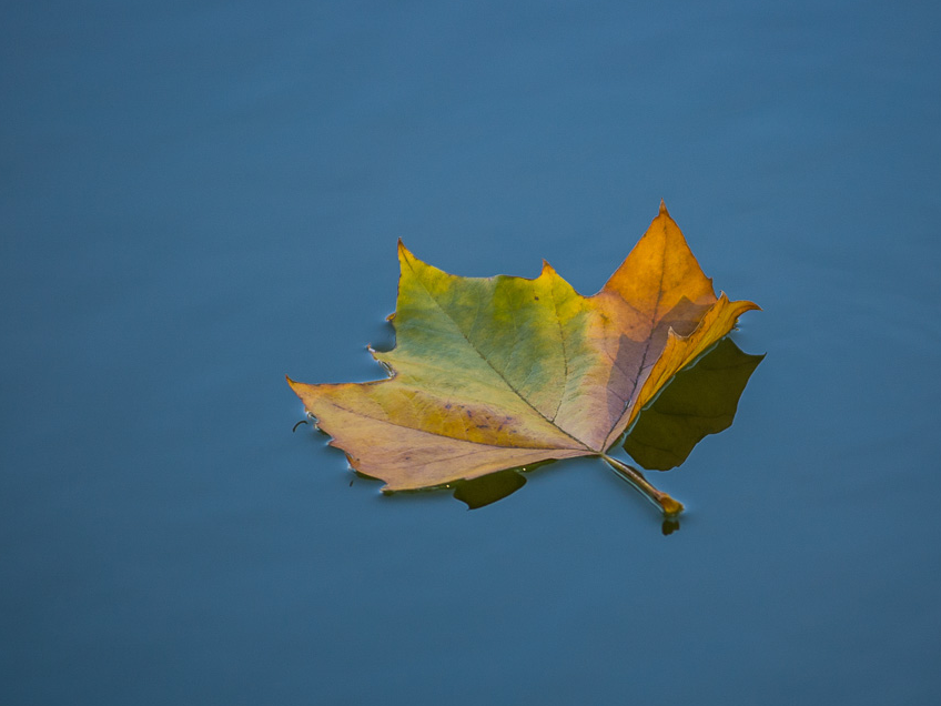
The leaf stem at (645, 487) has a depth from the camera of 50.2 cm.
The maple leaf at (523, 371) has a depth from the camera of 53.1 cm.
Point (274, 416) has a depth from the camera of 54.4 cm.
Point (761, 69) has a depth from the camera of 70.5 cm.
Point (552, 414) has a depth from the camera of 52.2 cm.
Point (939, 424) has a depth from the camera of 52.5 cm.
